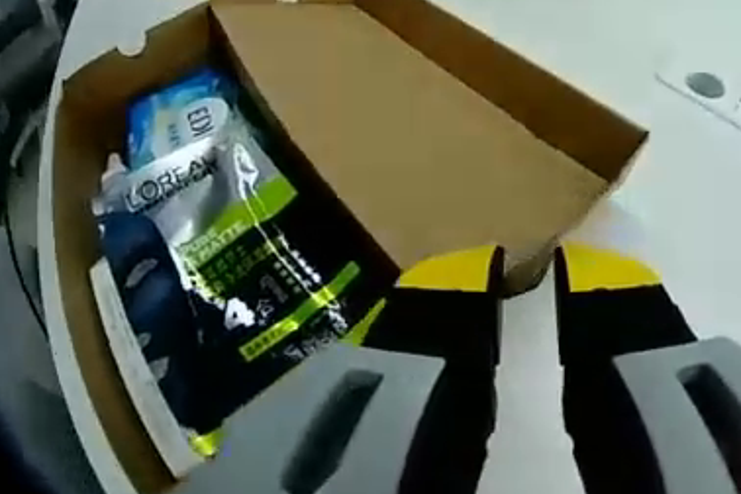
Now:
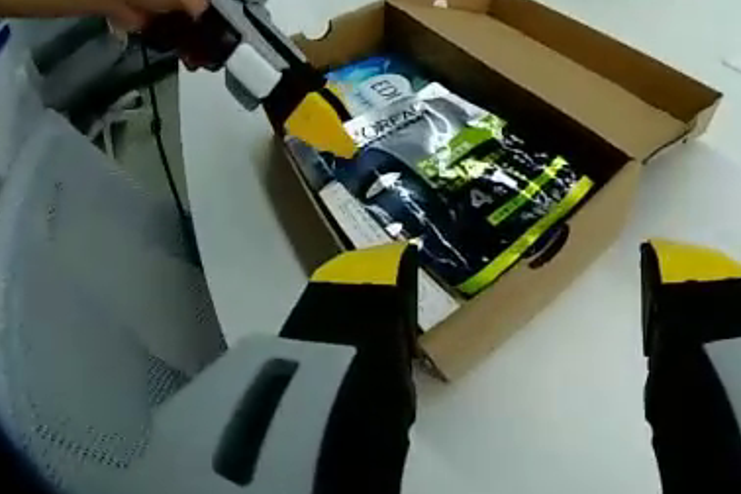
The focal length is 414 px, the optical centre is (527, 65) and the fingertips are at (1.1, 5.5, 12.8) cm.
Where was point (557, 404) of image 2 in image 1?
out of view
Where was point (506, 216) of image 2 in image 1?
[265, 350]
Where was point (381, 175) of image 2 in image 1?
[139, 260]
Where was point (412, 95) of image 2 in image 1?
[223, 130]
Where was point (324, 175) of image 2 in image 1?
[98, 243]
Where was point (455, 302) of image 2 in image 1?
[198, 456]
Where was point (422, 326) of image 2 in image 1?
[175, 471]
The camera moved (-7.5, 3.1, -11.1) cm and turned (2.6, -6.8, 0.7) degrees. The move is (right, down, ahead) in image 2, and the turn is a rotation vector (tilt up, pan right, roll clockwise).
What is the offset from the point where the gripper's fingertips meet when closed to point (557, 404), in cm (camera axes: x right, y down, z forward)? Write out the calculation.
Same point in image 1: out of view, so can't triangulate
Estimated depth ≈ 17.6 cm
Right of the camera ≈ 1.7 cm
Down from the camera ≈ 19.4 cm
Offset = (right, down, depth) − fingertips = (1.7, 19.4, 17.6) − (1.1, 5.5, 12.8) = (0.6, 13.9, 4.8) cm
Between the fingers? no
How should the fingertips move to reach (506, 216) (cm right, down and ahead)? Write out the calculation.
Same point in image 1: (265, 350)
Lens distortion: too large to triangulate
Estimated depth ≈ 22.1 cm
Right of the camera ≈ -1.2 cm
Down from the camera ≈ 8.5 cm
Offset = (right, down, depth) − fingertips = (-1.2, 8.5, 22.1) − (1.1, 5.5, 12.8) = (-2.3, 3.0, 9.3) cm
Between the fingers? no
